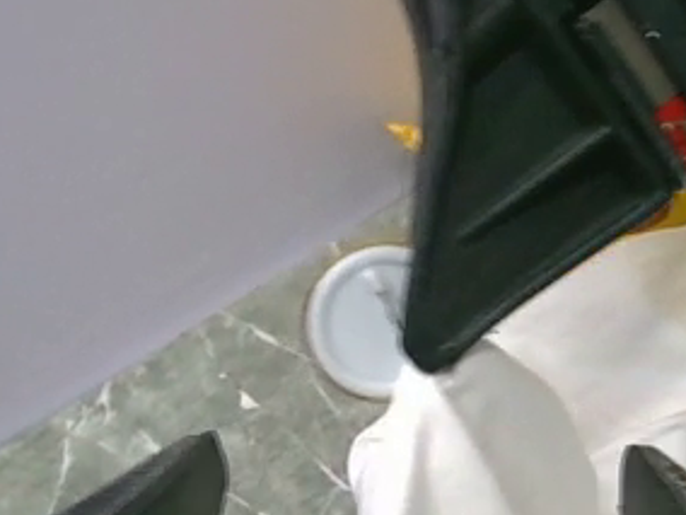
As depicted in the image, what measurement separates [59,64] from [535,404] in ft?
1.179

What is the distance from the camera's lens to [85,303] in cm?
59.8

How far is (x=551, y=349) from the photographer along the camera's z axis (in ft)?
1.702

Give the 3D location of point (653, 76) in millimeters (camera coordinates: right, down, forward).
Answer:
(76, -44, 228)

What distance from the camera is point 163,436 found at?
0.557 m

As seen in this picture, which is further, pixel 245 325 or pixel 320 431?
pixel 245 325

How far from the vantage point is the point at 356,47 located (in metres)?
0.642

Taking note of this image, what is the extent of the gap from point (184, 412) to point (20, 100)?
0.633 ft

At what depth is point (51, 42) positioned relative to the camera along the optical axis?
53.1cm

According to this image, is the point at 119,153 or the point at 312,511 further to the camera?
the point at 119,153

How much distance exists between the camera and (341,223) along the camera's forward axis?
68.3 centimetres

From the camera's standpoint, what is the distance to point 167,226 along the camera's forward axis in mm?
612

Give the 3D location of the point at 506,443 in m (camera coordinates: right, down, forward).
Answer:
(0.048, 0.055, 0.273)

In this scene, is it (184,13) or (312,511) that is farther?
(184,13)

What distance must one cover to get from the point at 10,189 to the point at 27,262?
0.045 m

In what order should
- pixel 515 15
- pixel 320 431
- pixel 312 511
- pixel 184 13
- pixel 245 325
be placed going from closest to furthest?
pixel 515 15, pixel 312 511, pixel 320 431, pixel 184 13, pixel 245 325

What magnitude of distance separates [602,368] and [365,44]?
277 mm

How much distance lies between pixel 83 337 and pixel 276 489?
177mm

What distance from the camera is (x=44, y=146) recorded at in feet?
1.803

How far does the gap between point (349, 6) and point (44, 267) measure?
9.77 inches

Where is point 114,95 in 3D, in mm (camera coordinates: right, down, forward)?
(-126, -89, 561)

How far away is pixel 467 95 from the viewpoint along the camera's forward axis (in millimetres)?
240

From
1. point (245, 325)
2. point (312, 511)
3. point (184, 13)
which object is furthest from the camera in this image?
point (245, 325)
